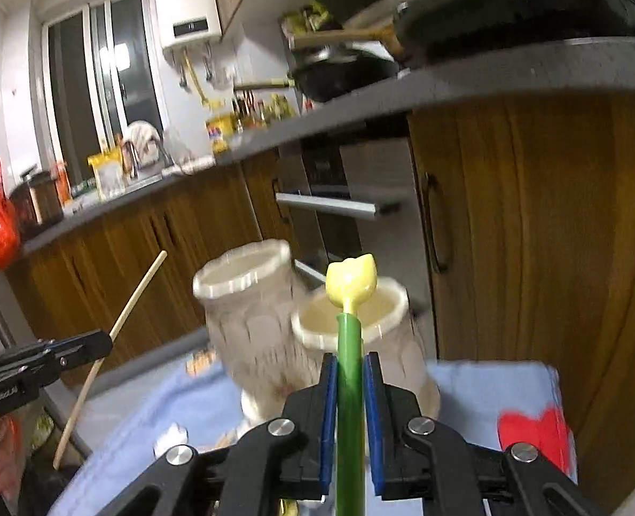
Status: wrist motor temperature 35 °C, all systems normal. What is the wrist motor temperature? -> The wrist motor temperature is 35 °C.
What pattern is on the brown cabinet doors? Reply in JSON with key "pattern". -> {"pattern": "wood grain"}
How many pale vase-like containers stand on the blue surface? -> Two containers
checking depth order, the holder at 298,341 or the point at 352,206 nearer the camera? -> the holder at 298,341
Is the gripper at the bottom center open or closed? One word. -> Closed
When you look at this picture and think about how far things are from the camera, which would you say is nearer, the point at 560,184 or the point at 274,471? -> the point at 274,471
